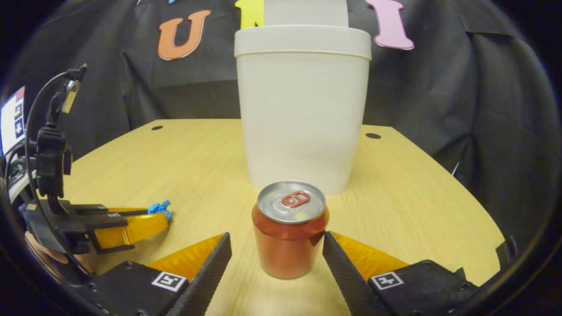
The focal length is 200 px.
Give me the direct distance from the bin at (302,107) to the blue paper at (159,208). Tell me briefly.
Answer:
Straight line: 28.1 centimeters.
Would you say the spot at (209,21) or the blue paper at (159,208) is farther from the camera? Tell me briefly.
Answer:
Farther: the spot at (209,21)
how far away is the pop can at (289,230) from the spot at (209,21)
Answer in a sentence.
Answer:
My estimate is 95.8 centimeters.
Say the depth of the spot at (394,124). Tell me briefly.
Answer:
About 68.1 centimeters.
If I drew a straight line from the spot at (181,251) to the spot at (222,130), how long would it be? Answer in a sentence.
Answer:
They're about 59.2 centimeters apart.
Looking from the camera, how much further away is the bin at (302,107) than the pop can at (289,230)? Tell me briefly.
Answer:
Estimated 12.5 centimeters.
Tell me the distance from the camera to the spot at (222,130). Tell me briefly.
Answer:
Roughly 64.7 centimeters.
